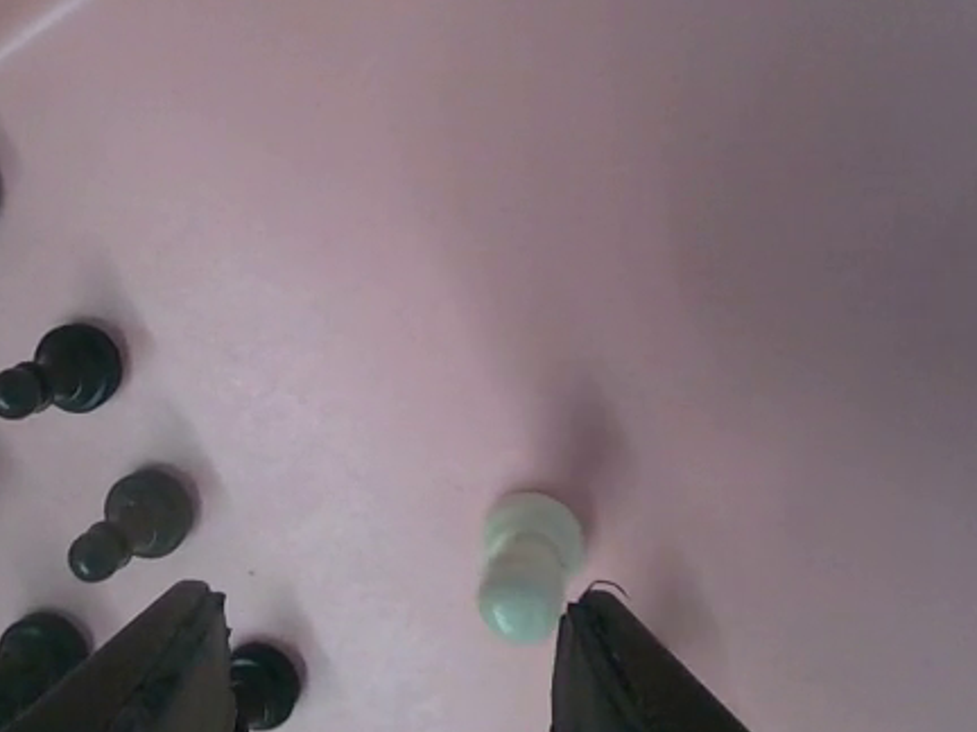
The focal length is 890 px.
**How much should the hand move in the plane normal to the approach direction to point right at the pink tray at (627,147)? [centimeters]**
The alignment correction needed for the pink tray at (627,147) in the end effector's frame is 3.3 cm to the right and 3.8 cm up.

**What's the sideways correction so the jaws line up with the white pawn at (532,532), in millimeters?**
For the white pawn at (532,532): 21 mm to the right.

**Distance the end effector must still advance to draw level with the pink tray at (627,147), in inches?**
2.3 in.

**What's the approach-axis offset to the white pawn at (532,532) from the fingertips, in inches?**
Roughly 1.6 in.

